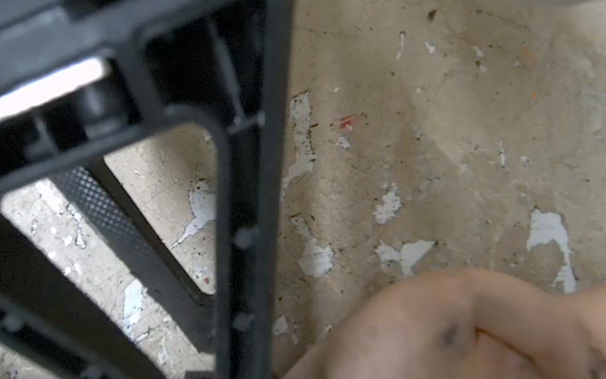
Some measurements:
sensor-to-pixel 344,81 distance (inches) = 7.5
measured depth of pixel 351,154 (inches) = 7.3
farther from camera (pixel 135,267 vs pixel 406,187) = pixel 406,187
distance between pixel 135,267 and pixel 406,187 (inches) = 4.5
pixel 533,162 z distance from camera (inches) = 7.8
sensor-to-pixel 562,290 distance (inches) = 7.5
